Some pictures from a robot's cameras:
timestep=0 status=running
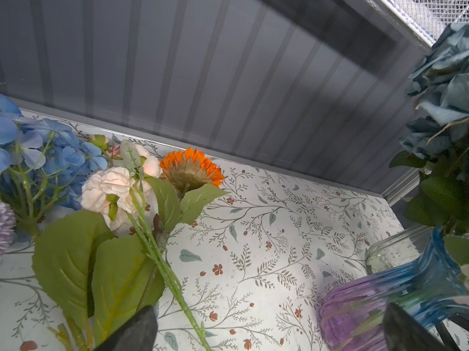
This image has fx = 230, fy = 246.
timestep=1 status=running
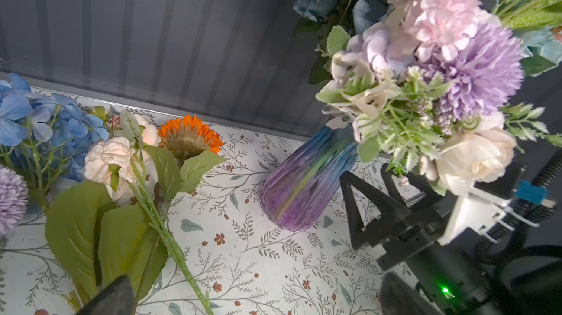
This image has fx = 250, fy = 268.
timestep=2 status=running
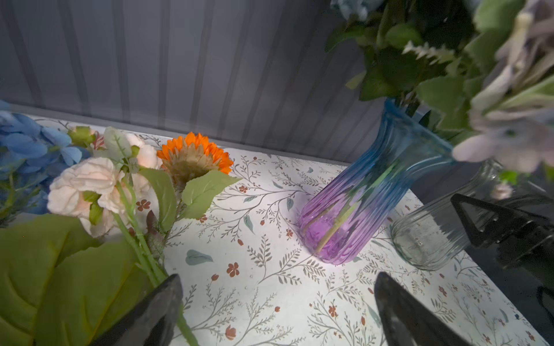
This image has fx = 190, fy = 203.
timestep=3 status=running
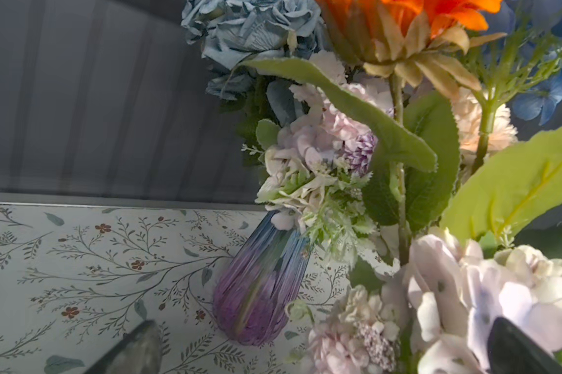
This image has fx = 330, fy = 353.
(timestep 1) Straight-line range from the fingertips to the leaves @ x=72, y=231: 23.8 cm.
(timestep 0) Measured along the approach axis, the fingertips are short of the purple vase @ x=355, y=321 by 13.7 cm.
